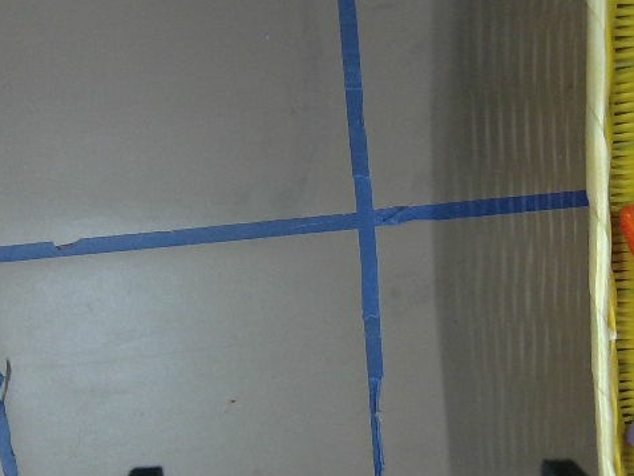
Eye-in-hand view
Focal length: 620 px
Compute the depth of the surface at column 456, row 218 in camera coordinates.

The distance from the camera to the surface at column 456, row 218 comes out to 0.367 m.

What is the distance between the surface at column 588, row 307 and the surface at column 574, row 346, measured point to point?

distance from the surface at column 588, row 307 to the surface at column 574, row 346 is roughly 0.025 m

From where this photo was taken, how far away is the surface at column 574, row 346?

The range from the camera to the surface at column 574, row 346 is 0.382 m.

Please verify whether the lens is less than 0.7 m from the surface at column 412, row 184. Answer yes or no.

yes

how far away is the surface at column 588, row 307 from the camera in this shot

From the viewpoint of this photo, the surface at column 588, row 307 is 0.378 m away.

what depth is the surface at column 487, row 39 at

Judging by eye, the surface at column 487, row 39 is 0.349 m from the camera.

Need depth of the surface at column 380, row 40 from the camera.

The estimated depth of the surface at column 380, row 40 from the camera is 0.349 m.

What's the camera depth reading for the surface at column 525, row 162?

From the viewpoint of this photo, the surface at column 525, row 162 is 0.362 m away.

